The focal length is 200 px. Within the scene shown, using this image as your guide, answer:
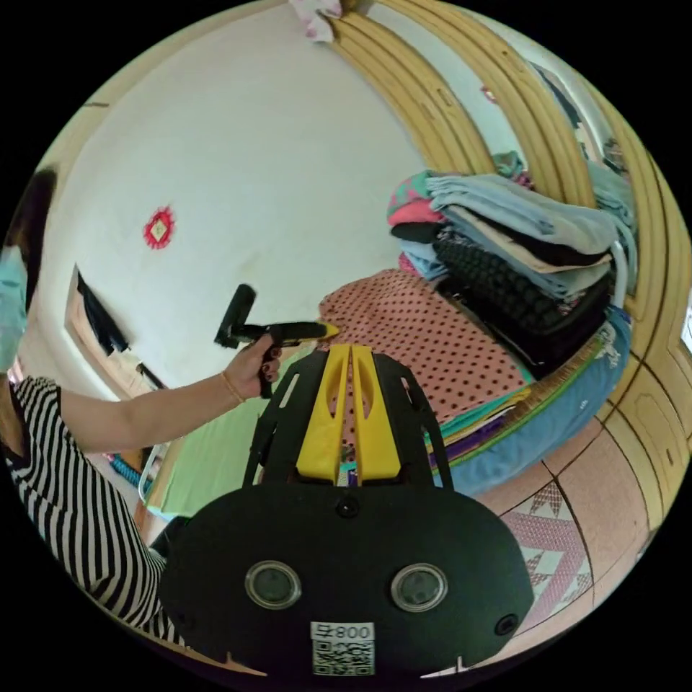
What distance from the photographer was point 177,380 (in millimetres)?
1417

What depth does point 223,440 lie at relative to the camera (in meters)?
0.855

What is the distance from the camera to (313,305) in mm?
1204

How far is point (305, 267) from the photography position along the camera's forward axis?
3.477 ft

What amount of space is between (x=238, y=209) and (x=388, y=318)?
101.6 centimetres

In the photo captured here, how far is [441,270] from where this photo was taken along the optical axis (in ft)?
1.981

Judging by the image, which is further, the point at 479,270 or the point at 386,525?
the point at 479,270

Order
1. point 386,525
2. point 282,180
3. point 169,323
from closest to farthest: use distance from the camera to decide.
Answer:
point 386,525, point 282,180, point 169,323

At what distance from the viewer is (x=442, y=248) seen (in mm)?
499

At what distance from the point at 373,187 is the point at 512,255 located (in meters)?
0.874

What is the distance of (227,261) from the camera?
95.6 cm

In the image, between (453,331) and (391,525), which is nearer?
(391,525)

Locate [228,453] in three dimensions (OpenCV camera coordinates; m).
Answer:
(-0.550, 0.463, 0.765)

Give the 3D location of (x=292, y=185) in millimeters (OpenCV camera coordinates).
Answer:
(-281, -835, 789)

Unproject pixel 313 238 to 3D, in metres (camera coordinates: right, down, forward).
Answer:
(-0.183, -0.602, 0.971)

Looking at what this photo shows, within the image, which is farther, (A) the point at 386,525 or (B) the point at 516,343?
(B) the point at 516,343

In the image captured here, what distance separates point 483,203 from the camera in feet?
0.992

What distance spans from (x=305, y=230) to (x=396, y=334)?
87.3 centimetres

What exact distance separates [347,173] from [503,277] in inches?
36.63

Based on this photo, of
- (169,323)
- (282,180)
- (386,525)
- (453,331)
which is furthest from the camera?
(169,323)

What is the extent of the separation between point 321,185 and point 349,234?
1.000 feet

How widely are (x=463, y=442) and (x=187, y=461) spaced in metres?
1.356

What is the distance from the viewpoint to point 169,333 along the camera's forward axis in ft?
3.751
